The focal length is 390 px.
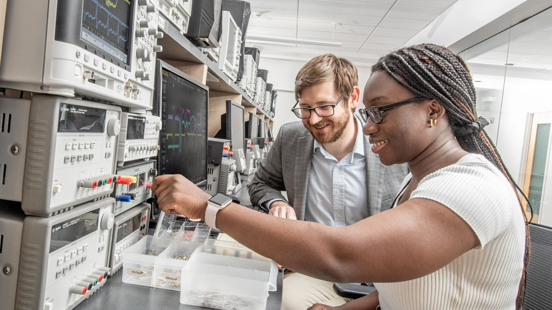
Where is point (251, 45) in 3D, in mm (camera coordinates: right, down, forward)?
(-528, -2333, 8325)

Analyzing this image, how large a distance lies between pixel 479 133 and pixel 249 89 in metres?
2.95

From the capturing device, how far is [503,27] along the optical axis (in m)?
4.88

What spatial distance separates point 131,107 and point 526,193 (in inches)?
176

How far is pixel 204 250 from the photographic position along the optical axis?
1.11 metres

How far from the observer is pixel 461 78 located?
3.21ft

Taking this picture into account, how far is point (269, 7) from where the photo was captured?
6040mm

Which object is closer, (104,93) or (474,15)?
(104,93)

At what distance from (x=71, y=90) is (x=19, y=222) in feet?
0.82

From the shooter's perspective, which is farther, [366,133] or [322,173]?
[322,173]

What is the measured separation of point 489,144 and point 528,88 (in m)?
4.15

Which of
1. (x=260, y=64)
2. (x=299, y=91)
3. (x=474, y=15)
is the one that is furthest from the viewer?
(x=260, y=64)

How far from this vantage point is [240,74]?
3.07 metres

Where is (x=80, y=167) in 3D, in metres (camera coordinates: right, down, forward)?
(-0.39, 0.03, 0.76)

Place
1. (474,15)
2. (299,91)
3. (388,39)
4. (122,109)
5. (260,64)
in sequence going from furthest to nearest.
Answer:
(260,64)
(388,39)
(474,15)
(299,91)
(122,109)

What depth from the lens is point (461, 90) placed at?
37.8 inches

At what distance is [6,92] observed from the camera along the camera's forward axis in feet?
2.29

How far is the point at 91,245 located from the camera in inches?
32.9

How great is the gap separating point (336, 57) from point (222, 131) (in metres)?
1.04

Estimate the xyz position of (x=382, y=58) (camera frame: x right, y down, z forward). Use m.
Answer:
(0.30, -0.27, 1.11)

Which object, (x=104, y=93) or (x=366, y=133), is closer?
(x=104, y=93)

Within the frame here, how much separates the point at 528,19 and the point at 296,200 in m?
4.19

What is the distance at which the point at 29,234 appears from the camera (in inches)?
26.0
